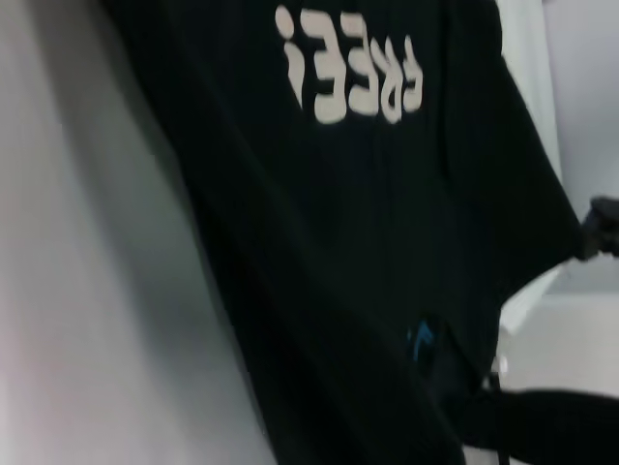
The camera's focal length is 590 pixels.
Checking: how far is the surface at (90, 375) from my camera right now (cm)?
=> 16.7cm.
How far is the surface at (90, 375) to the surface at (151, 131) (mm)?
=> 79mm.
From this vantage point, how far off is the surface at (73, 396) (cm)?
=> 16.1cm.
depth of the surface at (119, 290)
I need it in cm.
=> 17.8cm.
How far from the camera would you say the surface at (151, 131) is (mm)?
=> 195mm.
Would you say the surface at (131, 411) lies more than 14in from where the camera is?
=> No.
